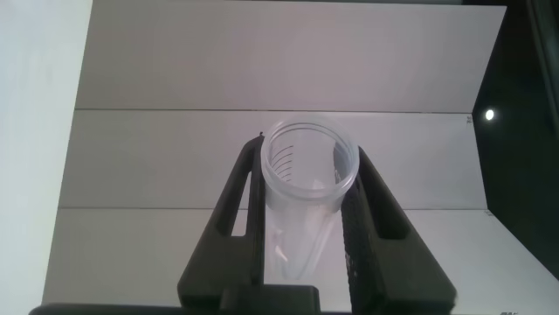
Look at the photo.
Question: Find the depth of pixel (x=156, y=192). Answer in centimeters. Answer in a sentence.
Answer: The depth of pixel (x=156, y=192) is 106.2 cm.

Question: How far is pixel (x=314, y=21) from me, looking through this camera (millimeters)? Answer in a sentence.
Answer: Pixel (x=314, y=21) lies at roughly 1033 mm from the camera.

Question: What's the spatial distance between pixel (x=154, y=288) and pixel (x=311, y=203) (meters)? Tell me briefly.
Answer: Straight-line distance, pixel (x=154, y=288) to pixel (x=311, y=203): 0.843 m.

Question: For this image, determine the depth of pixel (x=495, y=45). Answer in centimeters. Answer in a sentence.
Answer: The camera is separated from pixel (x=495, y=45) by 112.3 cm.

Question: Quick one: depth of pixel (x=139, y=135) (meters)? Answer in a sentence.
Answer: In this image, the depth of pixel (x=139, y=135) is roughly 1.117 m.

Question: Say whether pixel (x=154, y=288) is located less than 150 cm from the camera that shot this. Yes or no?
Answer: Yes

